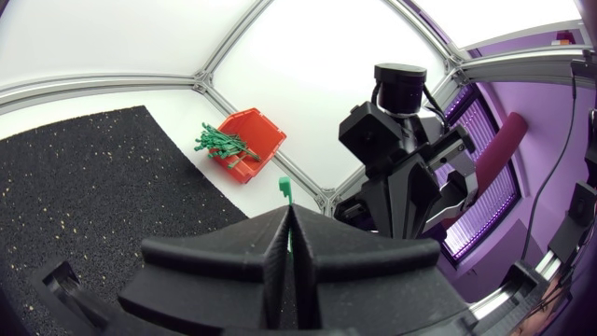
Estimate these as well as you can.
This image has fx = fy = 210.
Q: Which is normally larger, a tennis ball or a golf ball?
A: A tennis ball
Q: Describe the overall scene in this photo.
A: A wide-angle view looks past dark gripper jaws into a work area with white panels and metal framing. A speckled black mat covers part of the surface, near a small open container holding a bundle of thin pieces. Another dark robotic device stands to the right, with a purple-tinted room and a window beyond it.
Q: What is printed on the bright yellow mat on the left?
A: The mat on the left is not yellow; it is black with small light speckles.
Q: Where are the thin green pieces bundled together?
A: They are in the red-orange bin, sticking out over its edge.
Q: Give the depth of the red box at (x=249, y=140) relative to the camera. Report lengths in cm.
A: 68.0 cm
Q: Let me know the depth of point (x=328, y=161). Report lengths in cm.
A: 78.4 cm
